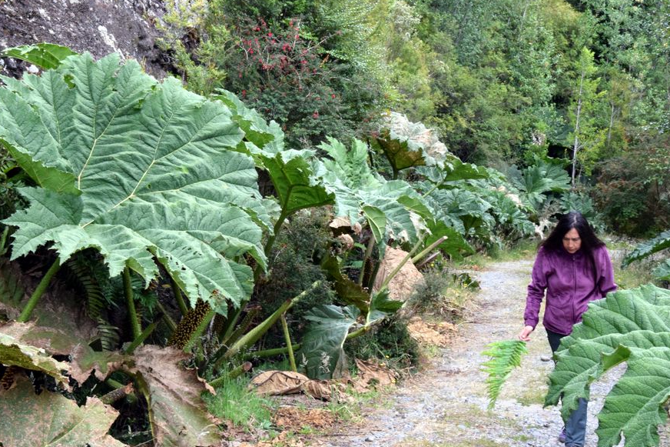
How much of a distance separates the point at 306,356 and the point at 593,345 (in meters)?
2.71

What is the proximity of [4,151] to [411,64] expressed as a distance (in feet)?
45.6

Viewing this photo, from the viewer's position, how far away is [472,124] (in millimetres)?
17754

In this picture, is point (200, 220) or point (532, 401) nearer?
point (200, 220)

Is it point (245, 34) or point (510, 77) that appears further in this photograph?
point (510, 77)

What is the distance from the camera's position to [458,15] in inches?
858

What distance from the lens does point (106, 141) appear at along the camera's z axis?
10.5 ft

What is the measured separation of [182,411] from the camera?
10.3 ft

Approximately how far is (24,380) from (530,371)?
405 centimetres

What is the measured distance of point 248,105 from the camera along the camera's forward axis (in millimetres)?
7669

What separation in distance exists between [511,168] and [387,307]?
42.4 ft

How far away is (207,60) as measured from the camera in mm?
7390

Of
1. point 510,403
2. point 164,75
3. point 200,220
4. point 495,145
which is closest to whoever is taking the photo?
point 200,220

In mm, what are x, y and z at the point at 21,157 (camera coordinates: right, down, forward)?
(-1353, -285, 2837)

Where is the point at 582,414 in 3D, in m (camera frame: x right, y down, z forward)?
(1.37, 1.06, 3.66)

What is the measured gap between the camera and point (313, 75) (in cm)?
828

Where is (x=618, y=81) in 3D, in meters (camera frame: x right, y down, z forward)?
(9.19, -4.58, 21.46)

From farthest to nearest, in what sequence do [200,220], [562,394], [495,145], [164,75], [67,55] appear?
[495,145]
[164,75]
[67,55]
[200,220]
[562,394]

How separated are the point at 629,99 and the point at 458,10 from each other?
619 centimetres

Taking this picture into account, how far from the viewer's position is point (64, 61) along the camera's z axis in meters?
3.38

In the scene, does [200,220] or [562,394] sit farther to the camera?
[200,220]

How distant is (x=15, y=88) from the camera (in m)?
3.12

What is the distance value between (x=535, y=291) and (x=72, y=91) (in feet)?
9.50
